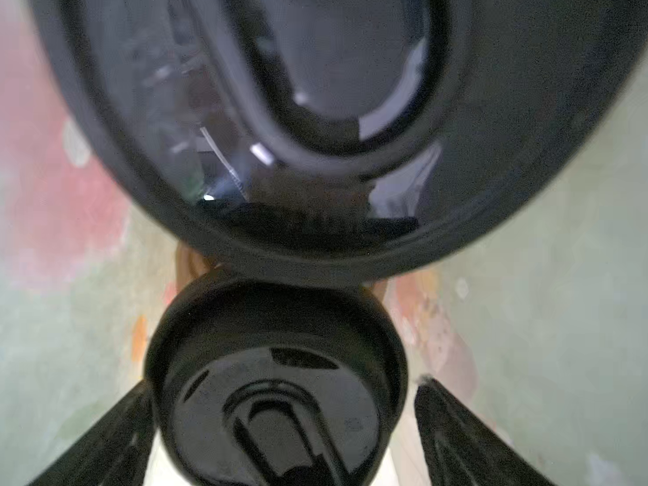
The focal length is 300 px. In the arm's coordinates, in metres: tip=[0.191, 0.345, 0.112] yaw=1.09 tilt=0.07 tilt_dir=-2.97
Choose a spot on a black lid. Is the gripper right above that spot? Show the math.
Black lid: pixel (283, 437)
Where the gripper would land: (282, 396)
Offset right in the image ~ 0.001 m
Offset up in the image ~ -0.008 m
Image right, in the arm's axes = (cos(yaw), sin(yaw)) = (cos(1.09), sin(1.09)) = (0.462, 0.887)
Image up, in the arm's axes = (-sin(yaw), cos(yaw)) = (-0.887, 0.462)
Move = offset right * image right + offset up * image up = 0.001 * (0.462, 0.887) + (-0.008) * (-0.887, 0.462) = (0.008, -0.003) m
New position = tip + move = (0.191, 0.345) + (0.008, -0.003) = (0.199, 0.342) m
Distance to move = sqrt(0.008**2 + (-0.003)**2) = 0.009 m
Lined up (within 0.02 m)? 0.009 < 0.02, so yes
